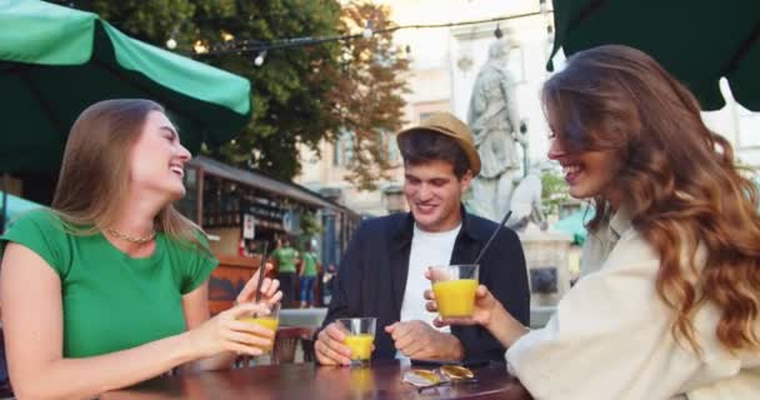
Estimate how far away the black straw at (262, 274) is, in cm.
184.0
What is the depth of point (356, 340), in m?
2.016
